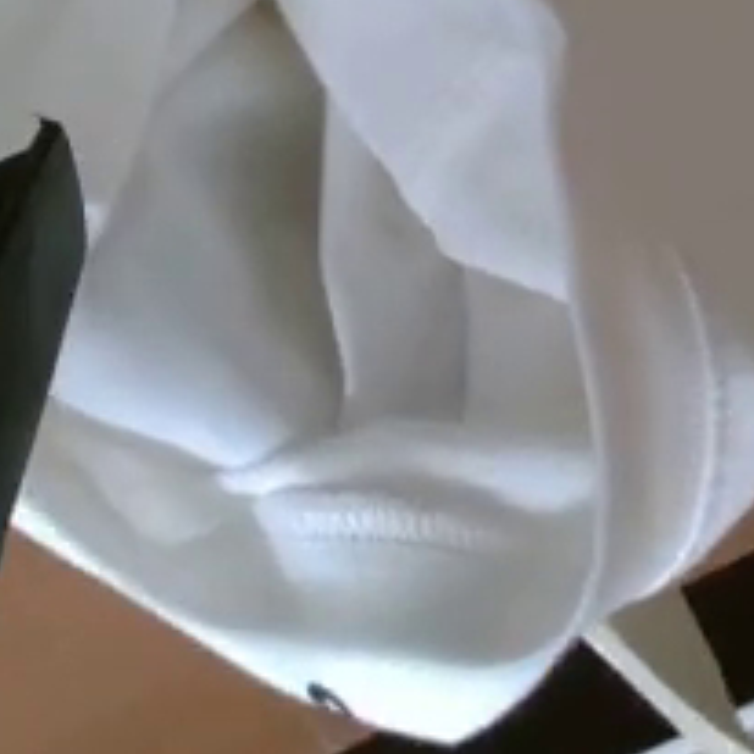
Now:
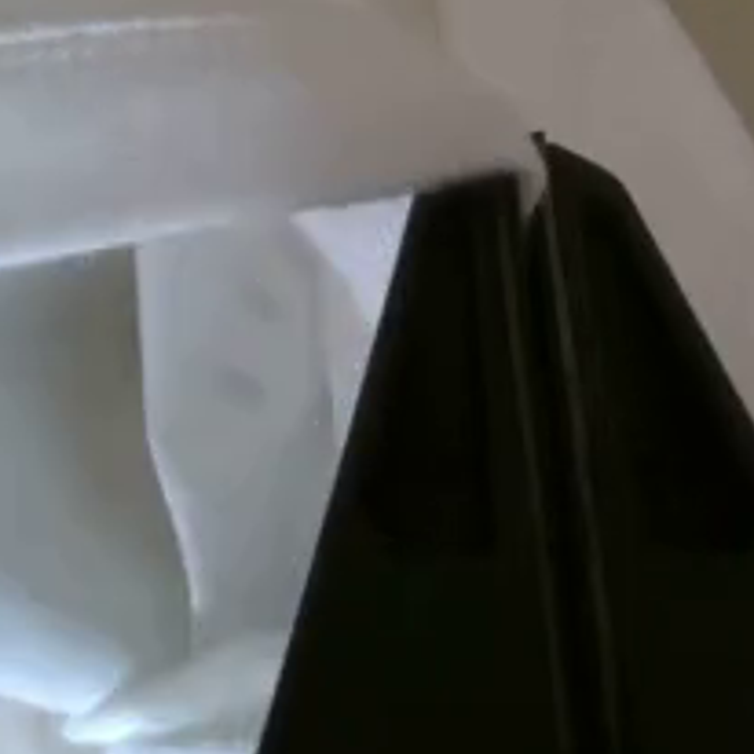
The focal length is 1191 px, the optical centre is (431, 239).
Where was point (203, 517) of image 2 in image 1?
[373, 327]
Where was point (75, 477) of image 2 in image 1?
[263, 284]
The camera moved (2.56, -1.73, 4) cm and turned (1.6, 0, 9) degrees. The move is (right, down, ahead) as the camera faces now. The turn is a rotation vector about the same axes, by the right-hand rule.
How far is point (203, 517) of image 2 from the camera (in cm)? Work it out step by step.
Match in image 1: (373, 327)
Lens distortion: small
Corrected for the turn = (373, 327) rotated by (-1.6, 0, -9) degrees = (390, 368)
Parallax in x = 390 − 203 = 187 px
Pixels from centre = 390 − 431 = -41 px
Depth = (focal length × move right − pixels from centre × move ahead) ÷ parallax = (1191 × 2.56 − (-41) × 4) ÷ 187 = (3048.96 − (-164)) ÷ 187 = 3212.96 ÷ 187 = 17.2 cm
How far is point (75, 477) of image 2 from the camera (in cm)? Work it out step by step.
Match in image 1: (263, 284)
Lens distortion: small
Corrected for the turn = (263, 284) rotated by (-1.6, 0, -9) degrees = (274, 343)
Parallax in x = 274 − 75 = 199 px
Pixels from centre = 274 − 431 = -157 px
Depth = (focal length × move right − pixels from centre × move ahead) ÷ parallax = (1191 × 2.56 − (-157) × 4) ÷ 199 = (3048.96 − (-628)) ÷ 199 = 3676.96 ÷ 199 = 18.5 cm
